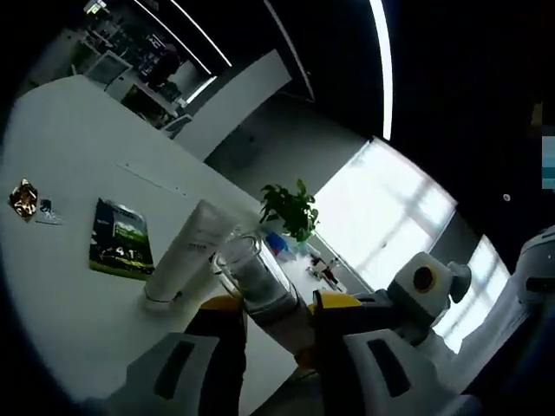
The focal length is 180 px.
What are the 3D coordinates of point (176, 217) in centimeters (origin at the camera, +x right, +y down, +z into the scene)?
(-26.9, 2.6, 42.0)

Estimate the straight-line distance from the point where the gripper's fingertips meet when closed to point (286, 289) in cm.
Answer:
3.9

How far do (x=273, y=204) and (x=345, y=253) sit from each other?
169.3 centimetres

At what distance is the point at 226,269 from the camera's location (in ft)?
0.265

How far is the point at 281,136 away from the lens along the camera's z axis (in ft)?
10.771

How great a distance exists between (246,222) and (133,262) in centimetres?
69.7

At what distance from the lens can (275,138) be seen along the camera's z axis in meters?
3.315

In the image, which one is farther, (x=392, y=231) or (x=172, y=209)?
(x=392, y=231)

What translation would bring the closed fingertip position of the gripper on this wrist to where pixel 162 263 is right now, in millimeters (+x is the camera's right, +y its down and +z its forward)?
(-123, 9, 36)

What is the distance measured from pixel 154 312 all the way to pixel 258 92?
3.350 meters

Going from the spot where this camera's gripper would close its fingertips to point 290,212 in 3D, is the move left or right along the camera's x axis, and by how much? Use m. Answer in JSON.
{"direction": "right", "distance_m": 0.059}

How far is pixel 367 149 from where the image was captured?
8.708 ft

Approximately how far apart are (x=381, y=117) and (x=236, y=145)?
9.314 feet

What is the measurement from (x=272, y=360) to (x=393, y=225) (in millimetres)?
2456

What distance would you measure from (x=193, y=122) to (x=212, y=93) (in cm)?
57.9

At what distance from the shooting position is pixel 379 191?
2.385 m

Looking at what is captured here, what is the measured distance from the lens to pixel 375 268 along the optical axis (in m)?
2.103

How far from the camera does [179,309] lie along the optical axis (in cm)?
21.5

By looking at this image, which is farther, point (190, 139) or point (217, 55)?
point (217, 55)

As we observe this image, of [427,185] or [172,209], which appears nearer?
[172,209]

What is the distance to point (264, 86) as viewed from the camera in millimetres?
2703

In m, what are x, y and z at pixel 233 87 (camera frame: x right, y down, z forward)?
(-0.759, -1.935, 2.438)

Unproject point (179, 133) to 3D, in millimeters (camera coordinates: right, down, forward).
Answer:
(-1607, -1185, 2412)

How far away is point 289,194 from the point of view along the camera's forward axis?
1.057 metres

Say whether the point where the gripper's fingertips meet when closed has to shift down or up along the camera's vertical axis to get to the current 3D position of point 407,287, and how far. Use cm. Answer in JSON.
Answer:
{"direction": "down", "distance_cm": 3.1}

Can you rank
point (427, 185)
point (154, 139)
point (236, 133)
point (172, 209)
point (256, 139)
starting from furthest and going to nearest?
point (236, 133), point (256, 139), point (427, 185), point (154, 139), point (172, 209)

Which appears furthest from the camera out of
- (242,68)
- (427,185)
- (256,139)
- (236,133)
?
(236,133)
